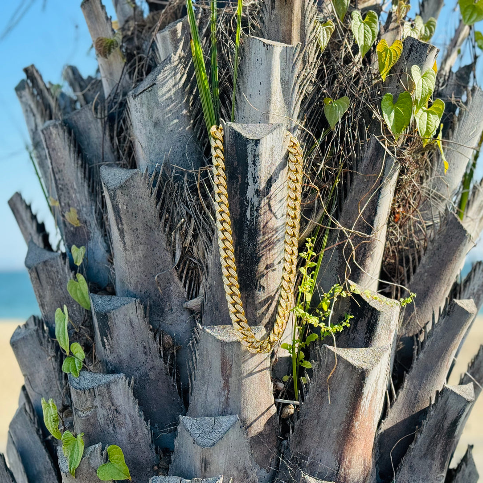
Next: overall length of the heart-shaped leaf located at <62, 328>.
1) 2 inches
2) 4 inches
3) 1 inch
4) 9 inches
Answer: 1)
